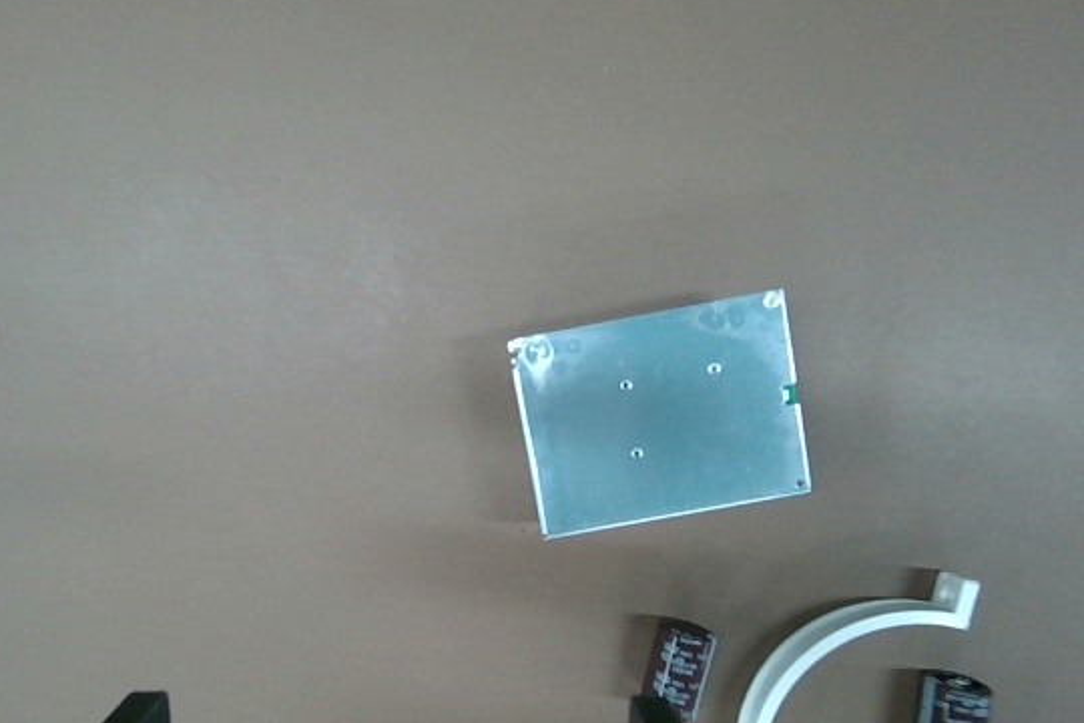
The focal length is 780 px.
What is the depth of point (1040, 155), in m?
0.384
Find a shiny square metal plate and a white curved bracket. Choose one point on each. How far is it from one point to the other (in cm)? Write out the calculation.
Shiny square metal plate: pixel (663, 414), depth ~ 36.9 cm
White curved bracket: pixel (952, 605), depth ~ 39.1 cm
Offset in the image plane ~ 18.1 cm
Depth offset = 39.1 - 36.9 = 2.2 cm
Total distance = sqrt(offset in the image plane**2 + depth offset**2) = sqrt(18.1**2 + 2.2**2) = 18.2 cm
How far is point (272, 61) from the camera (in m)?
0.396
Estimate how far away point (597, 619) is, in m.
0.424
